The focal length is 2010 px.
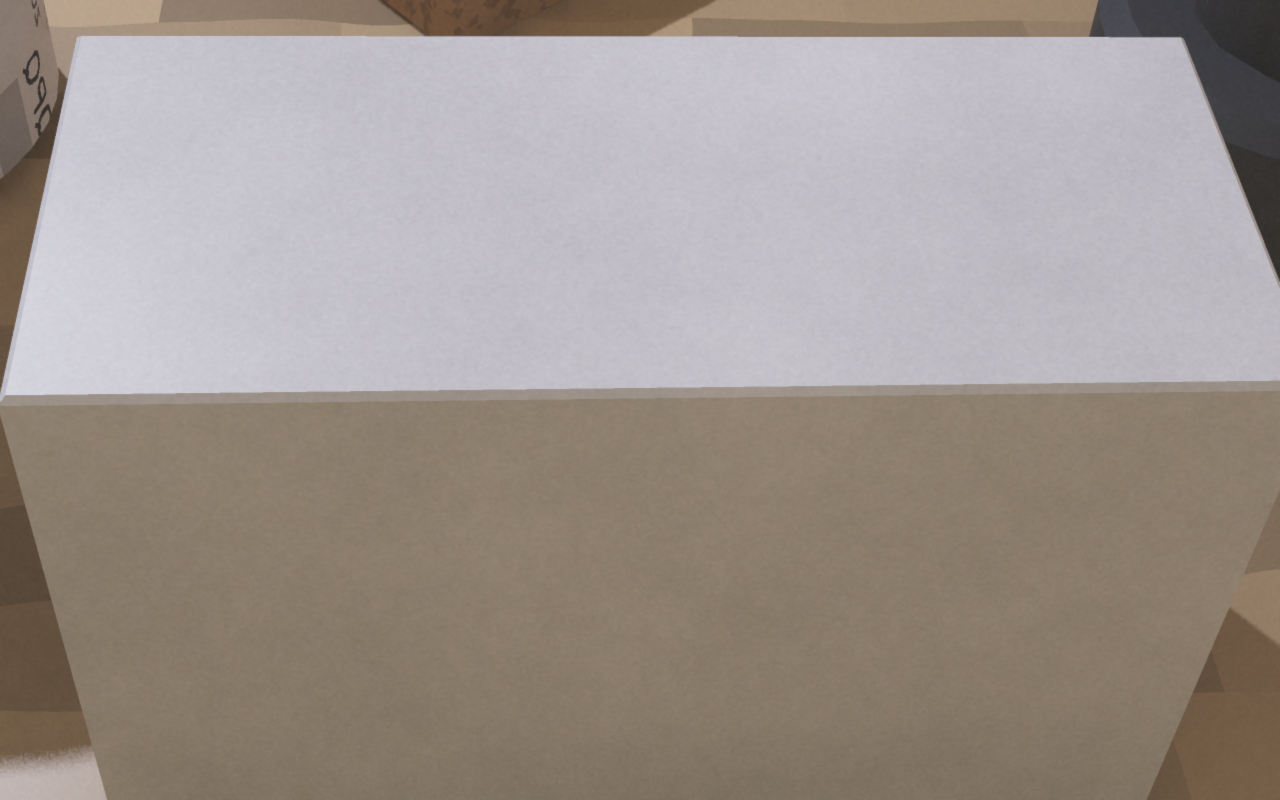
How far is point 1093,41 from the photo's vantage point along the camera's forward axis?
26.2cm

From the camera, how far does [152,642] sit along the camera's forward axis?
0.24 metres

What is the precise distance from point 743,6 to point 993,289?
0.20 m

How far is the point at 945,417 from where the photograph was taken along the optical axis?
0.22 metres

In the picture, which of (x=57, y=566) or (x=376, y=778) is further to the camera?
(x=376, y=778)

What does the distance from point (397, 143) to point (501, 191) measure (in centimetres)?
1.5

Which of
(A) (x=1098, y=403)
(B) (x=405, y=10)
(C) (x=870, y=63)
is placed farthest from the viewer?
(B) (x=405, y=10)

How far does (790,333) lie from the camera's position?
0.22 metres

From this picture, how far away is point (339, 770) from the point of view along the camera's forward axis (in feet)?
0.87

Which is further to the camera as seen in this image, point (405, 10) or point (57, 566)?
point (405, 10)

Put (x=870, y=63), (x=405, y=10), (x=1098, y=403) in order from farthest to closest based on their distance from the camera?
(x=405, y=10), (x=870, y=63), (x=1098, y=403)

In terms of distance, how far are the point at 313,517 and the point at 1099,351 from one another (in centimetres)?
9.0

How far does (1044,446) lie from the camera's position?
0.742 ft

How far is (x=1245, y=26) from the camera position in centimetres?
34.5

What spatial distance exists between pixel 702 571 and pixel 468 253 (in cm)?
4.7

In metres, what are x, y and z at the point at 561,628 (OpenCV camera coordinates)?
(-0.010, 0.028, 0.246)

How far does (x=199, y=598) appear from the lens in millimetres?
237

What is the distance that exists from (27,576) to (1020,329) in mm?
161

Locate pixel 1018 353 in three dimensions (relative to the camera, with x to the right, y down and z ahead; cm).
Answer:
(4.2, -0.5, 22.2)

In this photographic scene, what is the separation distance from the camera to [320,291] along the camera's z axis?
0.22 m

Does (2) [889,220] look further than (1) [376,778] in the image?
No

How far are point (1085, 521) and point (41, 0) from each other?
0.728 ft

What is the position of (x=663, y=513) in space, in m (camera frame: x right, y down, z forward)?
(0.003, 0.013, 0.231)
